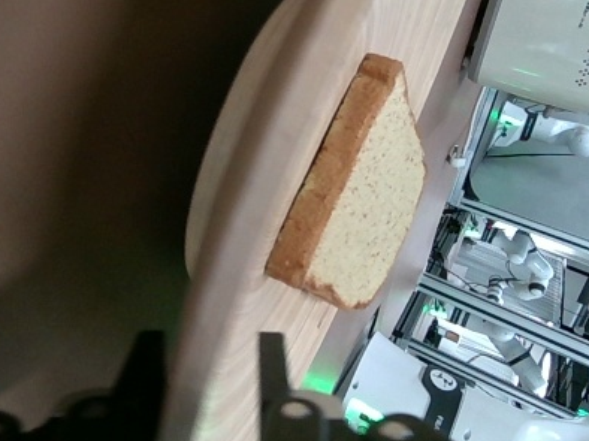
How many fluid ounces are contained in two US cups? Two US cups contain 16 US fluid ounces.
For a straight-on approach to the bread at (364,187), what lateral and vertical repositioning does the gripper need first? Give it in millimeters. right 40 mm, then up 53 mm
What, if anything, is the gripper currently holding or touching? Nothing; the gripper appears empty.
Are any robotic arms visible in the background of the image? Yes, white robotic arms are visible in the background.
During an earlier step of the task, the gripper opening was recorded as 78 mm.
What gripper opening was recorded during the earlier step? 78 mm
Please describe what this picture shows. The picture shows a thick slice of bread with a brown crust on a light wooden surface, with dark gripper fingers at the edge of the view and white robotic arms in the background.
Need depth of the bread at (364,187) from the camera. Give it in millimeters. 151 mm
